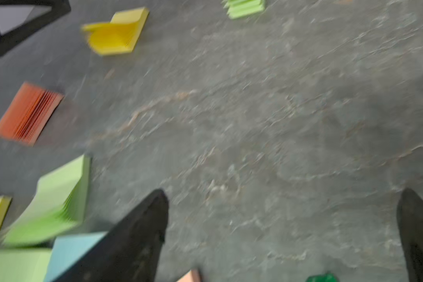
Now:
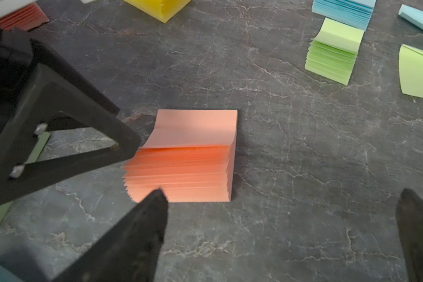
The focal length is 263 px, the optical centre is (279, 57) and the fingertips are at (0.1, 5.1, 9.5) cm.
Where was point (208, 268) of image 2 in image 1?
[206, 168]
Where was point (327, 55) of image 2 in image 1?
out of view
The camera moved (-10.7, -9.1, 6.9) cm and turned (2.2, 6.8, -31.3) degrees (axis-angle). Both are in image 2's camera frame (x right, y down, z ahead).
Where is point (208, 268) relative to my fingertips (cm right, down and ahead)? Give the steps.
Same point in image 1: (206, 168)
Lens distortion: small
Corrected for the turn = (206, 168) rotated by (-2.2, -6.8, 31.3) degrees = (117, 119)
Shift in y = 119 - 268 = -149 px
Pixels from centre = 119 - 57 = 62 px
Depth = (focal length * move down - pixels from centre * move ahead) / shift = (263 * (-9.1) - 62 * 6.9) / (-149) = (-2393.3 - 427.8) / (-149) = -2821.1 / (-149) = 18.9 cm
Right of the camera ≈ -5.1 cm
Down from the camera ≈ 14.2 cm
Offset = (right, down, depth) - fingertips = (-5.1, 14.2, 18.9) - (0.1, 5.1, 9.5) = (-5.2, 9.1, 9.4) cm
Is that point where the fingertips would close? no
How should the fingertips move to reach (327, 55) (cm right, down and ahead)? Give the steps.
Same point in image 1: out of view, so can't triangulate
Depth ≈ 28.4 cm
Right of the camera = (x - centre x) * depth / focal length = (327 - 279) * 28.4 / 263 = 5.2 cm
Down from the camera = (y - centre y) * depth / focal length = (55 - 57) * 28.4 / 263 = -0.2 cm
Offset = (right, down, depth) - fingertips = (5.2, -0.2, 28.4) - (0.1, 5.1, 9.5) = (5.1, -5.3, 18.9) cm
Is that point where the fingertips would close? no
